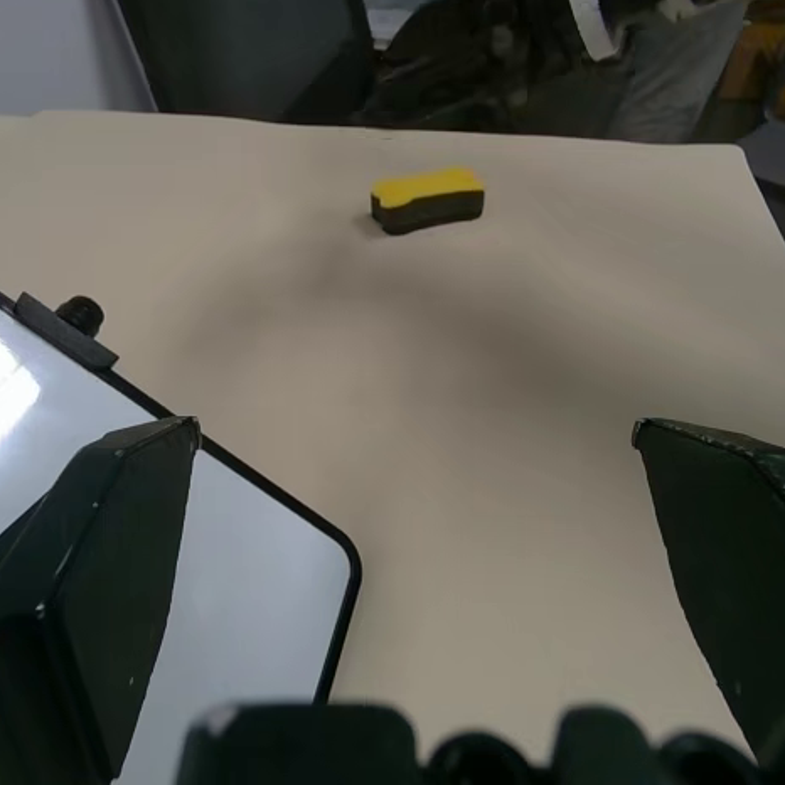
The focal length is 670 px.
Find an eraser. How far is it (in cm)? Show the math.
Location: (430, 199)
Edge pixels: (370, 211), (483, 191)
Size in the image = √((483 - 370)² + (211 - 191)²) = 115 px
Real size ≈ 7.7 cm
Distance = focal length × real size / size in the image = 670 × 7.7 / 115 = 44.9 cm
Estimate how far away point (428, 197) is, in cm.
43.8
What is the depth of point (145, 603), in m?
0.079
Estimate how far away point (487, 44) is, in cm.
26.5
